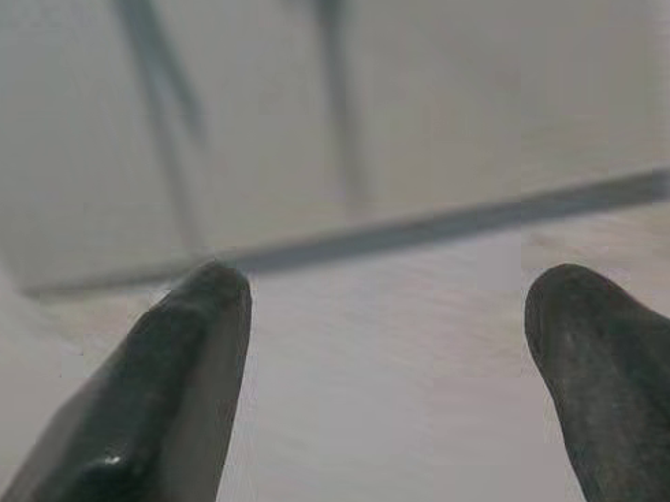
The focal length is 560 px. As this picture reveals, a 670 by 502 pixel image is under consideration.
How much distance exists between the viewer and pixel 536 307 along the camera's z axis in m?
0.104

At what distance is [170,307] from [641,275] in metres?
0.104

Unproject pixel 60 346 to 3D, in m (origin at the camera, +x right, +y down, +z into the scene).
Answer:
(-0.122, 0.043, 0.247)

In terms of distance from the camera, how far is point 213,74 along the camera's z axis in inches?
5.82

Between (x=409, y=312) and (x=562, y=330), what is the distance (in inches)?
2.96

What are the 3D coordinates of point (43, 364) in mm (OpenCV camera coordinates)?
(-138, 54, 261)

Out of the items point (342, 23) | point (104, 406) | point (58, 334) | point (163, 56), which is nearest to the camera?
point (104, 406)

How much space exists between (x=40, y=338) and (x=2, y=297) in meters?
0.025

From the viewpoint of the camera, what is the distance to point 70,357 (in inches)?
9.75

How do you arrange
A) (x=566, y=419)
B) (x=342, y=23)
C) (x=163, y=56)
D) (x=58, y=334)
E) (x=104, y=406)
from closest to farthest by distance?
(x=104, y=406)
(x=566, y=419)
(x=342, y=23)
(x=163, y=56)
(x=58, y=334)

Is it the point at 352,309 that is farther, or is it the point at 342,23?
the point at 352,309

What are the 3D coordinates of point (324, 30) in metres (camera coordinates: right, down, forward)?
(-0.002, -0.052, 0.130)

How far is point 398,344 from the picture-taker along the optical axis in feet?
0.555

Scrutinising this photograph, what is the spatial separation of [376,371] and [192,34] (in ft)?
0.370

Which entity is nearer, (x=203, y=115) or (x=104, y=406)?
(x=104, y=406)

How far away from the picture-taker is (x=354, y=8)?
12.5 cm

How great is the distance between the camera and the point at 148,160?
0.171 meters

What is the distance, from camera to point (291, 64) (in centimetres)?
13.7

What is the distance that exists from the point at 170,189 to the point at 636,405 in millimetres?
145

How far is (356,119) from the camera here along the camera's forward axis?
5.39 inches

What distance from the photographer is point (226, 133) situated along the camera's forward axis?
0.508 ft

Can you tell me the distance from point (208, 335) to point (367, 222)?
0.283ft

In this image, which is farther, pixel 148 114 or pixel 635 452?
pixel 148 114
